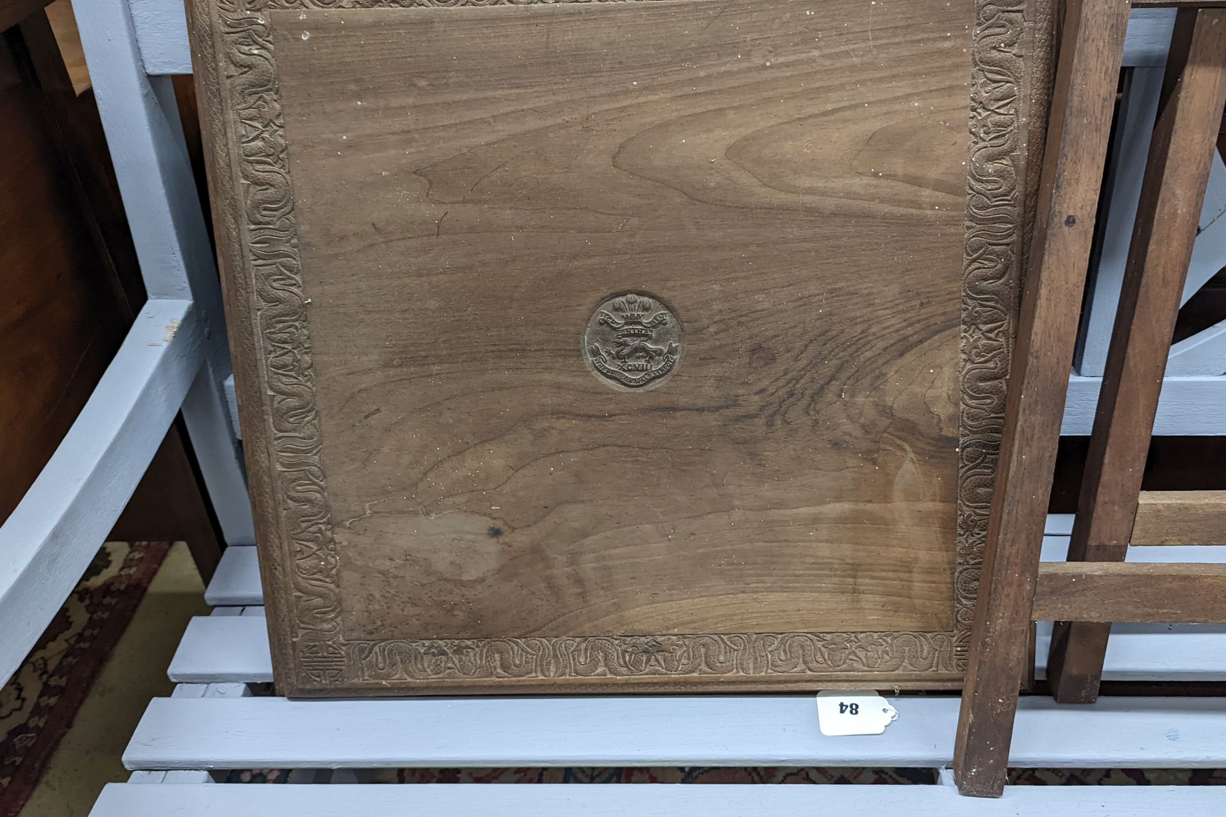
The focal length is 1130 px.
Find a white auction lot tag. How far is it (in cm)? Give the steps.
Location: (854, 711)
Edges: (818, 711), (895, 713)
Size in the image = sqrt((895 - 818)^2 + (713 - 711)^2) = 77 px
True size ≈ 5.8 cm
Depth = focal length * true size / size in the image = 1130 * 5.8 / 77 = 85.1 cm
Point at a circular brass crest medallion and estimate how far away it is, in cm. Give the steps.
Location: (632, 341)
Edges: (585, 332), (683, 352)
Size in the image = sqrt((683 - 585)^2 + (352 - 332)^2) = 100 px
True size ≈ 7.2 cm
Depth = focal length * true size / size in the image = 1130 * 7.2 / 100 = 81.4 cm
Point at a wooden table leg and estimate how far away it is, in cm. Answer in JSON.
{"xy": [1048, 348], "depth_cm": 72.8}
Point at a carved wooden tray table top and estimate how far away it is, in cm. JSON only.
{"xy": [625, 274], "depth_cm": 79.9}
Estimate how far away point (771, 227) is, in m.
0.787
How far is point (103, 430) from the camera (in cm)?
83.7
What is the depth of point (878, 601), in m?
0.860
